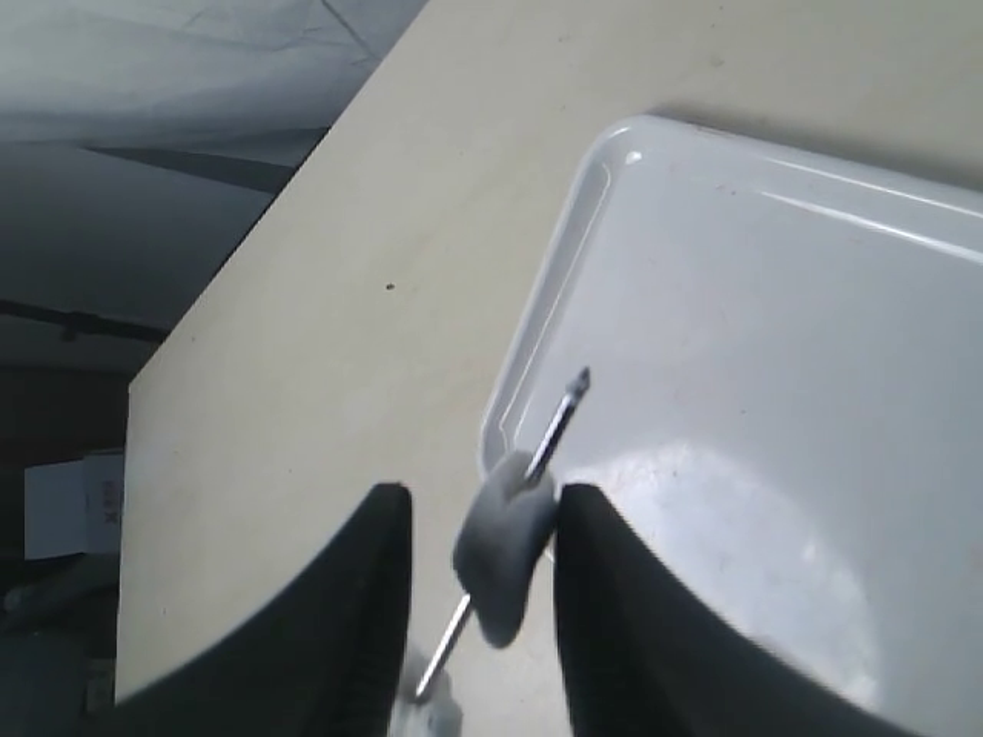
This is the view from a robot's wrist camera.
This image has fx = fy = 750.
Is 40 cm more than the distance from the fingertips to the tray at <768, 386>? Yes or no? yes
